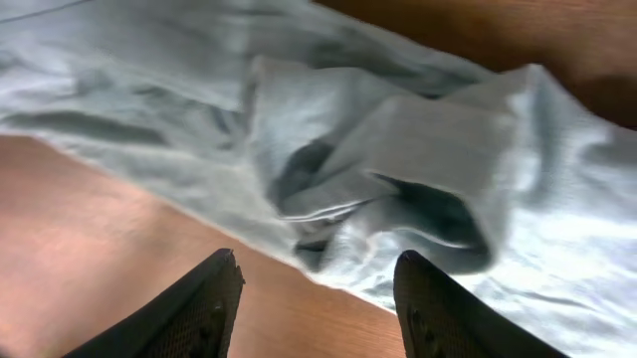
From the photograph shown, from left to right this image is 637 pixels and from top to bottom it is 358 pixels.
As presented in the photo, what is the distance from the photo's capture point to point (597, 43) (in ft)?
0.43

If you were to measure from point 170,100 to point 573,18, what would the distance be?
20.5cm

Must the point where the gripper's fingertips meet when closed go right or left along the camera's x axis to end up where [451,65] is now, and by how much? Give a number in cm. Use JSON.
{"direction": "right", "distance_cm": 6.2}

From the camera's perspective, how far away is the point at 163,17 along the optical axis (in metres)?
0.18

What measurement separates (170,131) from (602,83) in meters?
0.23

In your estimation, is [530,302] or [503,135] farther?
[530,302]

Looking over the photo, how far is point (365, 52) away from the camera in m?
0.16

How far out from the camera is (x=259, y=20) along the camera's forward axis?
6.54 inches

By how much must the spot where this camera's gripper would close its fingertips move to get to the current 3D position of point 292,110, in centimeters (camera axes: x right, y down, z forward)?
(-1.0, -6.5, 5.2)

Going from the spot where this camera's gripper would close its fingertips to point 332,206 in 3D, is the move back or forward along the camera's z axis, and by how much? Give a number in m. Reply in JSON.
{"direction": "forward", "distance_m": 0.054}

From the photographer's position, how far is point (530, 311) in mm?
175

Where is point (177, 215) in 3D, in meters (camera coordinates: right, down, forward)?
(-0.101, 0.027, 0.236)

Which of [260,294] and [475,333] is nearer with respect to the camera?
[475,333]

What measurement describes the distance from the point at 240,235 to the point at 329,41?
14.0cm

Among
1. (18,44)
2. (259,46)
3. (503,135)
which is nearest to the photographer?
(503,135)

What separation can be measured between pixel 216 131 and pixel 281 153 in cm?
5.9

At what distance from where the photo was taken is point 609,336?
17.3 centimetres

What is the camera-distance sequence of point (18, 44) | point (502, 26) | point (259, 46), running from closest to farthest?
point (502, 26), point (259, 46), point (18, 44)

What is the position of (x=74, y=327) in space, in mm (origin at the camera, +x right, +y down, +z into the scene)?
(-258, 160, 342)

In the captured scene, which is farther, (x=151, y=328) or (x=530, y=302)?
(x=530, y=302)

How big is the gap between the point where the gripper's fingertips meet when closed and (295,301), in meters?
0.15

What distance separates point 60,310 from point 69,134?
0.22m

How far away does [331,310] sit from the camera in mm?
229

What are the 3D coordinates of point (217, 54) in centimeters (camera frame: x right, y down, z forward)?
(-5.4, -6.9, 17.8)

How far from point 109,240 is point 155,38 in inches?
6.99

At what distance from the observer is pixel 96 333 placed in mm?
333

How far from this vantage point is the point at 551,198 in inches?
5.01
